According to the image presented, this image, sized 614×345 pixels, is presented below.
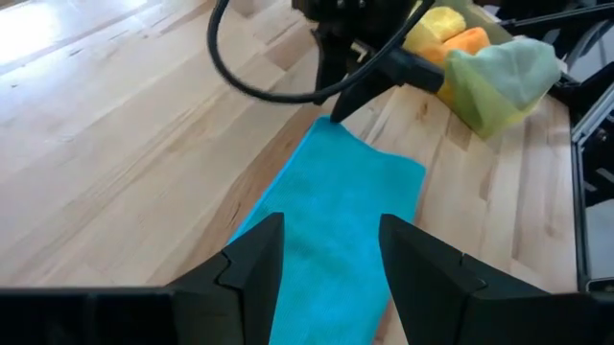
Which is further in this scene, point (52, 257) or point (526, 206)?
point (526, 206)

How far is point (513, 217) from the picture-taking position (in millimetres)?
408

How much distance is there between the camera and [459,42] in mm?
485

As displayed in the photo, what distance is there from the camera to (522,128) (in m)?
0.53

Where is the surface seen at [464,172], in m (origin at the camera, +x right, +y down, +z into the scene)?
(0.212, -0.005, 0.421)

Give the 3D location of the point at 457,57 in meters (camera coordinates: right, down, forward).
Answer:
(0.215, -0.170, 0.447)

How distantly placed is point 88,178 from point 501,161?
51.3 cm

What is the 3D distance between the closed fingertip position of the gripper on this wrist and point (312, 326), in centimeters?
18.4

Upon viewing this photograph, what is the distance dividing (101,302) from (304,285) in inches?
10.07

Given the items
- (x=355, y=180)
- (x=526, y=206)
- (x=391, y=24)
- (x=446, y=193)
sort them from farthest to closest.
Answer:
(x=526, y=206) → (x=446, y=193) → (x=355, y=180) → (x=391, y=24)

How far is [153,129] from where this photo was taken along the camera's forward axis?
11.92 inches

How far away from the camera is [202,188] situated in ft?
0.95

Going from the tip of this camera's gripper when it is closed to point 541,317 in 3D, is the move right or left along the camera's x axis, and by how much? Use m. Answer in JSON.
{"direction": "right", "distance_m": 0.022}

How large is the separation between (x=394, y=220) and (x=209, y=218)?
217mm

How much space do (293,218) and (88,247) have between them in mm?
167

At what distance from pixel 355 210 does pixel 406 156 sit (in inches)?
4.70

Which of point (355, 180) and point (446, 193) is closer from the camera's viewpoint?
point (355, 180)

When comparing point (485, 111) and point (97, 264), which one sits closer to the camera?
point (97, 264)

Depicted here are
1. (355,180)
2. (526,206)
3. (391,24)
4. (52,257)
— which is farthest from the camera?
(526,206)

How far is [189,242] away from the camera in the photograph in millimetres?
262

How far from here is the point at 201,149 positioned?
309 mm

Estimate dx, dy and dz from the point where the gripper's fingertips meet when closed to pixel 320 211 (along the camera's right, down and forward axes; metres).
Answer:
(0.002, 0.017, 0.205)

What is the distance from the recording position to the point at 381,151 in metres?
0.39

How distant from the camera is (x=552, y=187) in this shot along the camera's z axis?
1.538 feet

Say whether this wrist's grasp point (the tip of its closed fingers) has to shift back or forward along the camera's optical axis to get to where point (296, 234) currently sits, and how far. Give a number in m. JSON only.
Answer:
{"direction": "forward", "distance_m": 0.185}

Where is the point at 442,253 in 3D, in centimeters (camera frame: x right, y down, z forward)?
(3.2, 1.9, 7.3)

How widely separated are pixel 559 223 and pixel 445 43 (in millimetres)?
312
